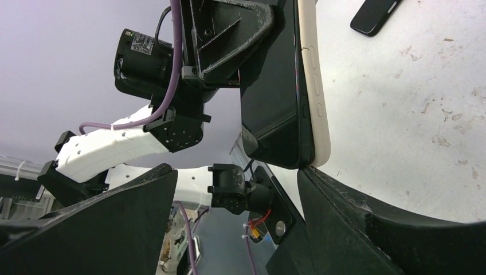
[INFO] distance from fingertips to the phone at (x=284, y=117): 0.041m
